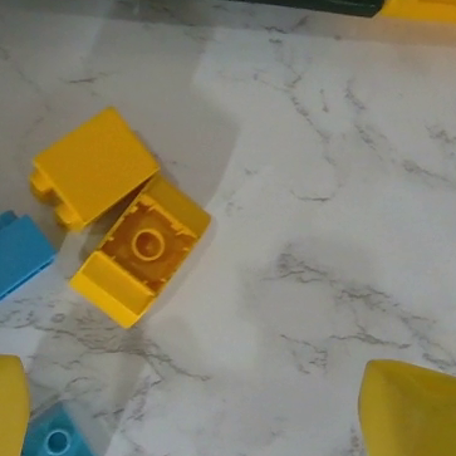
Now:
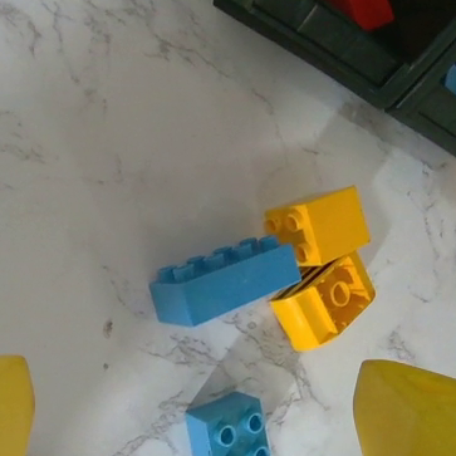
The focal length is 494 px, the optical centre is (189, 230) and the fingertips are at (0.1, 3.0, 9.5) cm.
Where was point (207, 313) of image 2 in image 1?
out of view
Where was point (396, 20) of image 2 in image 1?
out of view
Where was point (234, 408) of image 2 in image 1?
[33, 432]
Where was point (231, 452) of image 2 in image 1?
out of view
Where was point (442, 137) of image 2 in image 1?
out of view
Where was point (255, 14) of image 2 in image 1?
out of view
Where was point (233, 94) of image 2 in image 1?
out of view
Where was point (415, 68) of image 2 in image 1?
out of view
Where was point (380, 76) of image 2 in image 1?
out of view
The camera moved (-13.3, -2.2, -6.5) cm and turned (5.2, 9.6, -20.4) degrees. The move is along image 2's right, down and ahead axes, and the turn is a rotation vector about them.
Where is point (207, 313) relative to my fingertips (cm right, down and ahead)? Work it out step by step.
In image 1: out of view, so can't triangulate
Estimated depth ≈ 20.7 cm
Right of the camera = (x − centre x) × depth ÷ focal length = (207 − 189) × 20.7 ÷ 494 = 0.8 cm
Down from the camera = (y − centre y) × depth ÷ focal length = (313 − 230) × 20.7 ÷ 494 = 3.5 cm
From the fingertips = (right, down, depth) − fingertips = (0.8, 3.5, 20.7) − (0.1, 3.0, 9.5) = (0.7, 0.5, 11.2) cm
Between the fingers? no
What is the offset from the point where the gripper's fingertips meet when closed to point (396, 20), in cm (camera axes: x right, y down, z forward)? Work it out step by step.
In image 1: out of view, so can't triangulate
Estimated depth ≈ 27.7 cm
Right of the camera ≈ 11.8 cm
Down from the camera ≈ -11.9 cm
From the fingertips = (right, down, depth) − fingertips = (11.8, -11.9, 27.7) − (0.1, 3.0, 9.5) = (11.7, -14.9, 18.2) cm
Between the fingers? no
